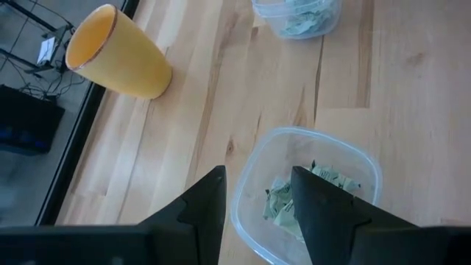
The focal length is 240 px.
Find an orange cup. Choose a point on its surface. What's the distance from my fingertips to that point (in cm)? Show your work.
Where the fingertips would meet: at (259, 176), depth ≈ 11.0 cm
Orange cup: at (113, 55), depth ≈ 25.1 cm
Forward = object depth - fingertip depth = 25.1 - 11.0 = 14.1 cm
Right of the fingertips ≈ -14.2 cm
Down from the fingertips ≈ -10.3 cm
Distance = √(forward² + right² + down²) = √(14.1² + (-14.2)² + (-10.3)²) = 22.5 cm
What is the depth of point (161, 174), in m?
0.283
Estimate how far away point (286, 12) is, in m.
0.206
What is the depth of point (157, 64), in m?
0.302
